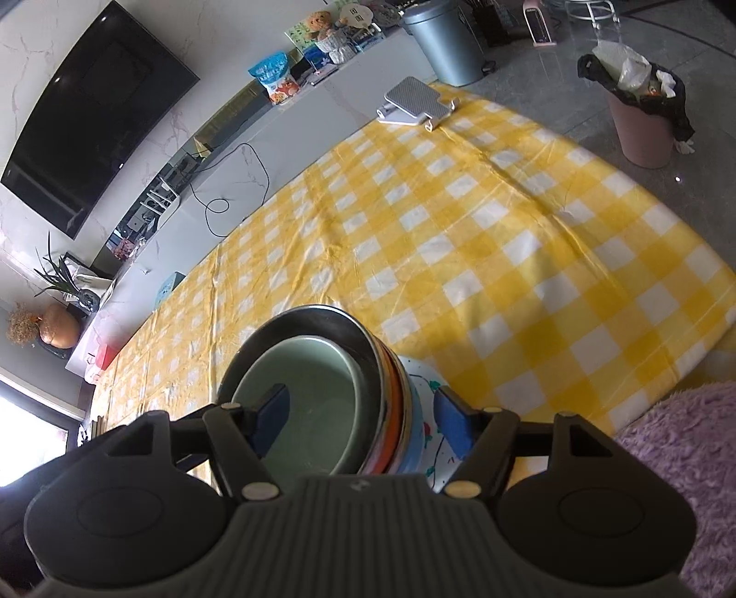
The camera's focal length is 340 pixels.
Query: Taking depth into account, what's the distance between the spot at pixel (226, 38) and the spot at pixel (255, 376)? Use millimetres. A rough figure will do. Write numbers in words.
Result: one thousand seven hundred thirty-six millimetres
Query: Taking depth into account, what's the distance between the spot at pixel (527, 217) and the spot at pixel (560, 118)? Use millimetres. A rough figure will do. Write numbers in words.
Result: nine hundred twenty-five millimetres
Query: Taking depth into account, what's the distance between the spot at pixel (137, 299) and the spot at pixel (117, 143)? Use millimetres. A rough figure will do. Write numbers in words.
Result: nine hundred nineteen millimetres
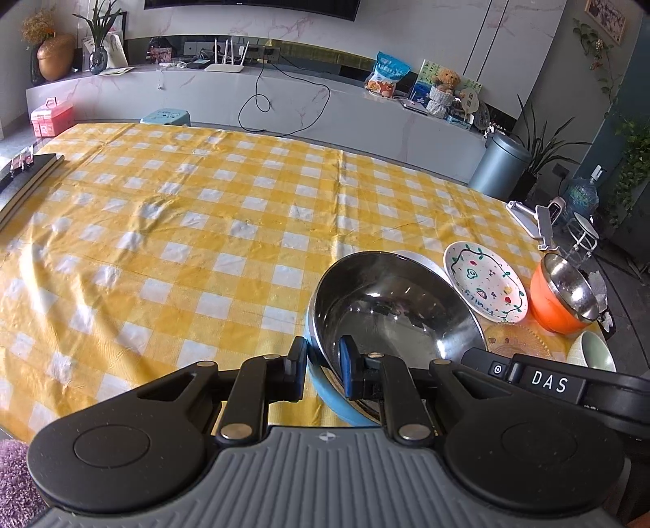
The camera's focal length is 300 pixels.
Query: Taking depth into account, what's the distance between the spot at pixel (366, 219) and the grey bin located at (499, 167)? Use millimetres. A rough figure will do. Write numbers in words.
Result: one thousand three hundred forty-five millimetres
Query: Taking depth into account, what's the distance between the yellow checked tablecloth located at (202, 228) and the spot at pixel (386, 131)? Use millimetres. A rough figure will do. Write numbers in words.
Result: one thousand three hundred ninety-two millimetres
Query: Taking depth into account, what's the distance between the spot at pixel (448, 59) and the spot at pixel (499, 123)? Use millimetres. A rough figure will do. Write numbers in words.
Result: five hundred fifty-one millimetres
